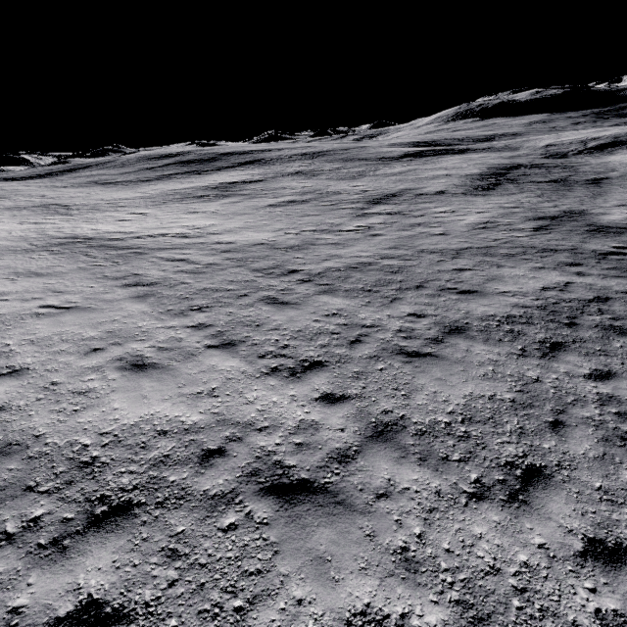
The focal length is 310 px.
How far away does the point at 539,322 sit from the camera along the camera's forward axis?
8.41 meters

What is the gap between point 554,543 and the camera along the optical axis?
3.97 meters

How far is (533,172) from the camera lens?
28516mm

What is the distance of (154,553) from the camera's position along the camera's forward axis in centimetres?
364

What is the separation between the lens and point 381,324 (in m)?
8.45

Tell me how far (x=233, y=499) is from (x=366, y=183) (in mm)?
31713

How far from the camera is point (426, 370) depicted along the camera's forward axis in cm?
679

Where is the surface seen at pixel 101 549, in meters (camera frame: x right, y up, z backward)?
(-2.46, -2.73, -3.64)

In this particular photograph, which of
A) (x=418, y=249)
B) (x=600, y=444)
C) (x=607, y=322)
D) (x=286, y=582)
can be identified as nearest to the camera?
(x=286, y=582)

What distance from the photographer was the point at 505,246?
13688 millimetres

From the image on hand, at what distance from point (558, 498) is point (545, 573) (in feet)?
3.84

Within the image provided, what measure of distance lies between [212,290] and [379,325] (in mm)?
5530

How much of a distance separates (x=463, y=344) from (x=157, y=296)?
8892mm

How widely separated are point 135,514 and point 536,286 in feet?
39.2

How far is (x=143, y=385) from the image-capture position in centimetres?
604

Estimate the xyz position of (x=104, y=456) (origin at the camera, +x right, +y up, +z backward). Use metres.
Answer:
(-3.10, -2.11, -4.65)

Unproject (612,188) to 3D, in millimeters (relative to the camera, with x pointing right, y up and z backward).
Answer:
(21495, 8971, -22516)

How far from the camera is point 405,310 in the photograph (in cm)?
919

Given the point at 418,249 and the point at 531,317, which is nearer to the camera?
the point at 531,317

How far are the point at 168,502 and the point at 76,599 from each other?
1.15 meters

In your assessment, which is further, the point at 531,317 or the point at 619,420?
the point at 531,317

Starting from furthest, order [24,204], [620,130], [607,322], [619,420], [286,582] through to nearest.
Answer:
[620,130]
[24,204]
[607,322]
[619,420]
[286,582]

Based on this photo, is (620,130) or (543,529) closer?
(543,529)
